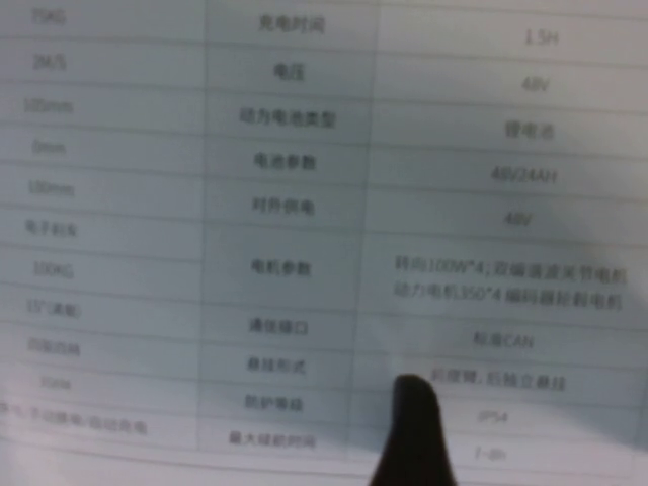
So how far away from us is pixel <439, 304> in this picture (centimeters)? 12
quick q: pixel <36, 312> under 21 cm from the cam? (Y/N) Y
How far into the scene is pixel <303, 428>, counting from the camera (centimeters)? 12
